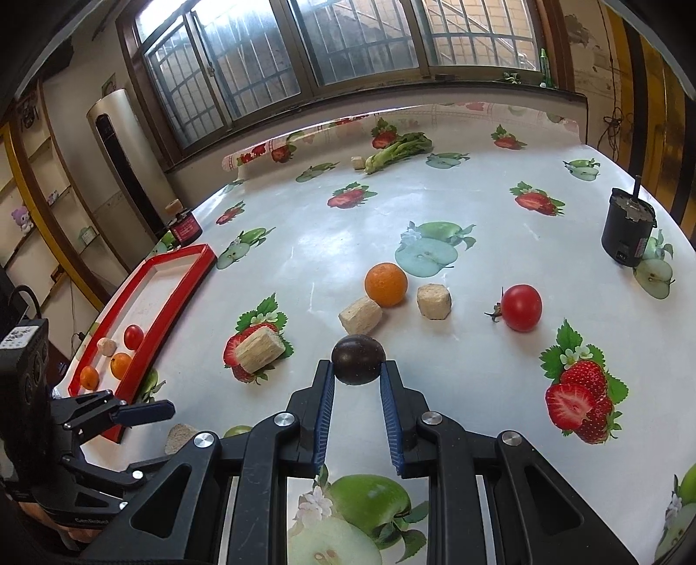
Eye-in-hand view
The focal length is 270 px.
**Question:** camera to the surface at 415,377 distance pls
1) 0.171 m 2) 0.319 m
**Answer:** 1

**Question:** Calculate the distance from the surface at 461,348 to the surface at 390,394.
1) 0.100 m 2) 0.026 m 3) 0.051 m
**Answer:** 1

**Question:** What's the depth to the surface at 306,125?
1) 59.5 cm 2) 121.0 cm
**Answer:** 2

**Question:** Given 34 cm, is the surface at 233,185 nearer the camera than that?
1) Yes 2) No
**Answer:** 2

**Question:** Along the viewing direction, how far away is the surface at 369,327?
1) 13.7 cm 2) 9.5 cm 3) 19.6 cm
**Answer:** 3

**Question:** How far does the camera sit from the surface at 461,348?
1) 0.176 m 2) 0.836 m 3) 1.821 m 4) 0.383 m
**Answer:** 1

